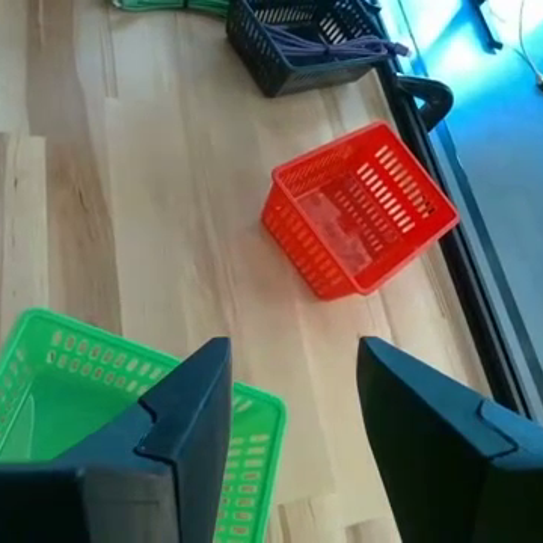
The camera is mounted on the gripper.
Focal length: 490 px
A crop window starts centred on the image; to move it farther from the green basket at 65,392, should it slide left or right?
Right

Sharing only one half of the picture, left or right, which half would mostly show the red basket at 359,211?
Right

